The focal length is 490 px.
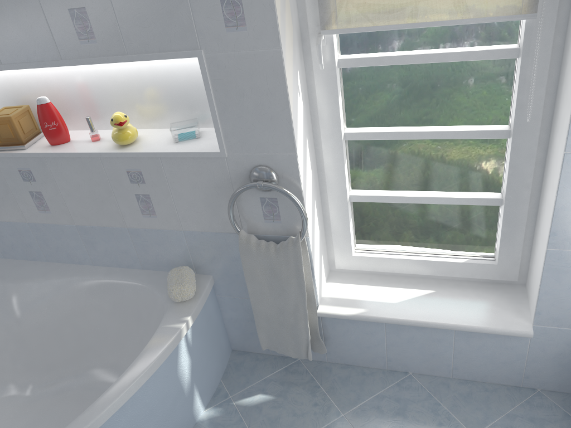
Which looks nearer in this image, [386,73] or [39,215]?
[386,73]

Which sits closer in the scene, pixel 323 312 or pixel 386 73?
pixel 386 73

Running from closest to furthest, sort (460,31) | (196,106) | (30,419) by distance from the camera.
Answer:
1. (460,31)
2. (196,106)
3. (30,419)

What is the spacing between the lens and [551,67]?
1428 millimetres

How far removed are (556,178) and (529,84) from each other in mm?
285

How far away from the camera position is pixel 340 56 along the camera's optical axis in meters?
1.57

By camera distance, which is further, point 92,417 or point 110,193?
point 110,193

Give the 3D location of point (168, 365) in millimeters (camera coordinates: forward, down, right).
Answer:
(1755, 539, -415)

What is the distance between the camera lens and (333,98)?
1.64m

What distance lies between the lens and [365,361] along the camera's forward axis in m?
2.05

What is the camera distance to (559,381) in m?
1.82

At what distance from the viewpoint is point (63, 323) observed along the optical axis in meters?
2.15

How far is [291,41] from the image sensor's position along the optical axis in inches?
58.2

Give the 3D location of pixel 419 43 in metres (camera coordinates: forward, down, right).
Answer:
(1.49, -0.51, 0.40)

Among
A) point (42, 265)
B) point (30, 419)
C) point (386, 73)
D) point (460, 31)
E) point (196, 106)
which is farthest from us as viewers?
point (42, 265)

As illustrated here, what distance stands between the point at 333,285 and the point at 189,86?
96 centimetres

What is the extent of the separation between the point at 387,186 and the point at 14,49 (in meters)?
1.36

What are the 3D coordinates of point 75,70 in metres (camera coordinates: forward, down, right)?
(1.86, -0.54, -0.79)

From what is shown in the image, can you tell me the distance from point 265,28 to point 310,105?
0.38m

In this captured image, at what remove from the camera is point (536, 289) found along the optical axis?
165cm

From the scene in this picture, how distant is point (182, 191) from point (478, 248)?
1111mm

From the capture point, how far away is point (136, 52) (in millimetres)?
1532

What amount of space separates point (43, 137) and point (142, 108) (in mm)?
471
